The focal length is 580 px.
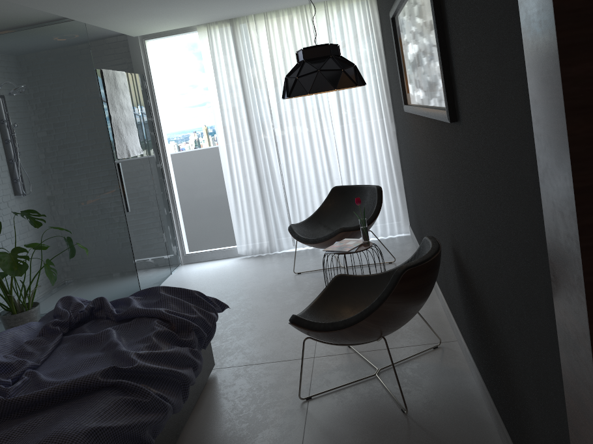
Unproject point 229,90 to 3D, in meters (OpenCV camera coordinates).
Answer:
(-0.69, -1.36, 5.84)

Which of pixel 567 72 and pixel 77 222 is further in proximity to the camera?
pixel 77 222

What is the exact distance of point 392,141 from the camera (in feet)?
19.1

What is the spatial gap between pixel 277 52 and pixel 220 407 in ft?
12.4

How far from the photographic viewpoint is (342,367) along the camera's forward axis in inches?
132

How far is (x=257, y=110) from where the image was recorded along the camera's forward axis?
5924 millimetres

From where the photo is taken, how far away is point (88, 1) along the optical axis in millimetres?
3981

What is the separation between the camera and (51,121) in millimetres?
4960

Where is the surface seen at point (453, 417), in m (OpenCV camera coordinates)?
(0.71, 0.88, 2.70)

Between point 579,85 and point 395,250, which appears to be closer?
point 579,85

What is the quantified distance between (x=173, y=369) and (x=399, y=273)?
43.2 inches

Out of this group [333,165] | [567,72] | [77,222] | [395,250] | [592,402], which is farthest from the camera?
[333,165]

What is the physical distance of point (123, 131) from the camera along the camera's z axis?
17.2ft

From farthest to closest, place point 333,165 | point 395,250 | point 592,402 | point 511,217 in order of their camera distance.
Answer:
point 333,165 → point 395,250 → point 511,217 → point 592,402

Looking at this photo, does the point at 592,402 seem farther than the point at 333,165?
No

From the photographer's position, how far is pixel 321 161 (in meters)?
5.93

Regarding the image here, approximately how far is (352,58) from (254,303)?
8.74 ft

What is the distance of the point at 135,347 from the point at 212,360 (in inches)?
37.4

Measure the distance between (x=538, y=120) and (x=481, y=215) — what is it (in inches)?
62.0

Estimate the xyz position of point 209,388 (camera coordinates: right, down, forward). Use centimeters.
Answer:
(-50, 95, 338)

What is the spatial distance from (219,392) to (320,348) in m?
0.70

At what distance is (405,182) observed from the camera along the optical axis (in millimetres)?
5652

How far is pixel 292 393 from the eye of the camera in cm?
317
